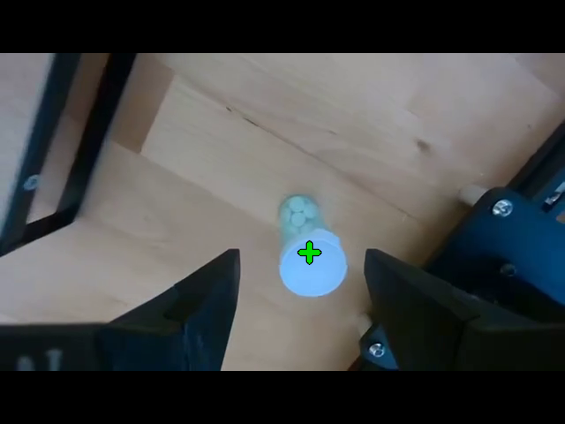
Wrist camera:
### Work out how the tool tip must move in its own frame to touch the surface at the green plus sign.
0.001 m to the left, 0.003 m up, 0.000 m back

